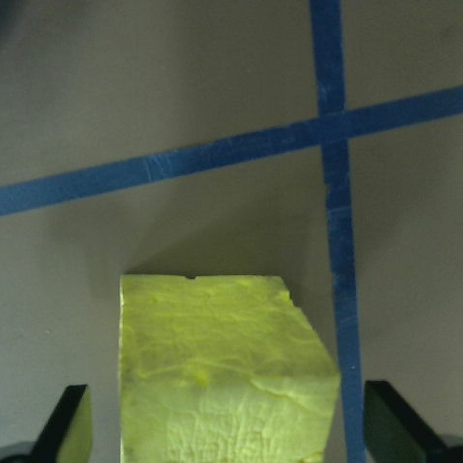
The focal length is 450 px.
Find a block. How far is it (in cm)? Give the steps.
Pixel: (230, 378)
Opposite edges: (120, 368), (337, 368)
Size in the image = 337 - 120 = 217 px
Actual size ≈ 5.9 cm
Depth = focal length * actual size / size in the image = 450 * 5.9 / 217 = 12.2 cm
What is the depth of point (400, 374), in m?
0.201
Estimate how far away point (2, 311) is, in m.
0.169
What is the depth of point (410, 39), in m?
0.147
